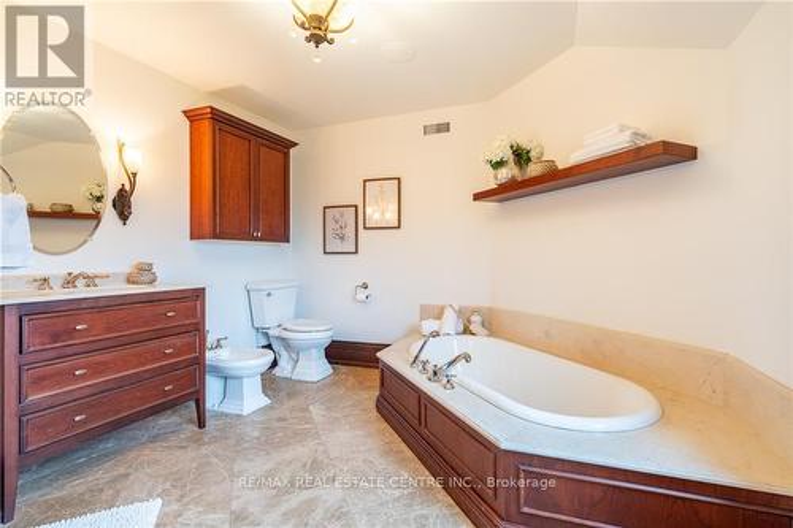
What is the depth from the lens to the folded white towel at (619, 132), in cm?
193.2
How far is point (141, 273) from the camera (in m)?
2.402
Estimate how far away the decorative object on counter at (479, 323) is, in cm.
316.8
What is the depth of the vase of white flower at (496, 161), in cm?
275.4
